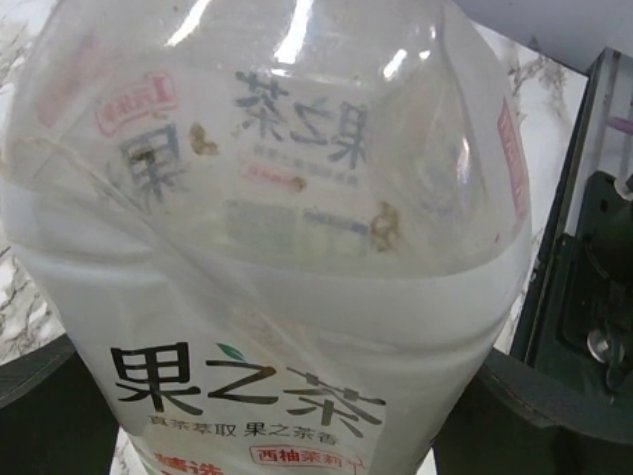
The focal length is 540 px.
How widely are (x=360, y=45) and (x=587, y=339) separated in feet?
1.38

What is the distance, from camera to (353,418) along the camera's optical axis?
9.1 centimetres

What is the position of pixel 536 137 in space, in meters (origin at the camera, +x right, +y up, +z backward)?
(0.220, 0.100, -0.551)

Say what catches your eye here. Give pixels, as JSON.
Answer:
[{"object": "clear bottle", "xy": [269, 245]}]

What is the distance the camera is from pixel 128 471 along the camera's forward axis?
0.31 metres

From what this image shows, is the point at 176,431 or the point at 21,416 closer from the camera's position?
the point at 21,416

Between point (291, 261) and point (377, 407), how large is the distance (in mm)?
34

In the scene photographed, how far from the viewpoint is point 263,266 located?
0.228ft

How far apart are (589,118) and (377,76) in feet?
1.95

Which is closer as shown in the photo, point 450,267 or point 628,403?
point 450,267

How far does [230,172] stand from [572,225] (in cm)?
48.9

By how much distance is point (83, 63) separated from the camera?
7.5 centimetres

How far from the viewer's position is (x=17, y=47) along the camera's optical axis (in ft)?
1.50

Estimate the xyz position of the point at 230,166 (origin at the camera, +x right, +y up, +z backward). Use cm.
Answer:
(-1.1, 0.9, -7.0)

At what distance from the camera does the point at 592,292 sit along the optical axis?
0.45 m

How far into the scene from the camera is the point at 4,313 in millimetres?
339

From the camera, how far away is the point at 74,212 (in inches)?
2.75

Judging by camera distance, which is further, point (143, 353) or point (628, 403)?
point (628, 403)
